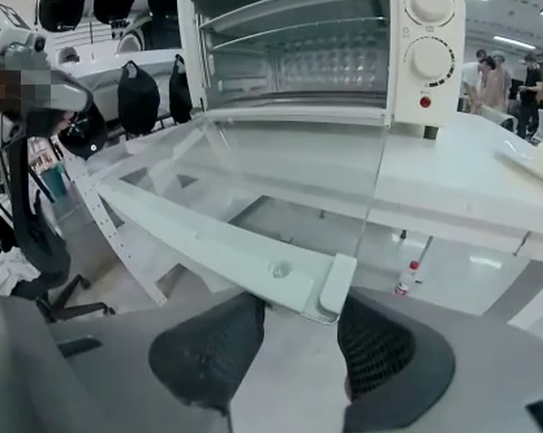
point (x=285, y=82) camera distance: 17.1 in
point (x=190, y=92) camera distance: 12.8 in
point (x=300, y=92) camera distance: 16.7 in
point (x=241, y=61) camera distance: 14.0 in
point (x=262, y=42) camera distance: 13.8 in
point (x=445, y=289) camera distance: 27.1 in
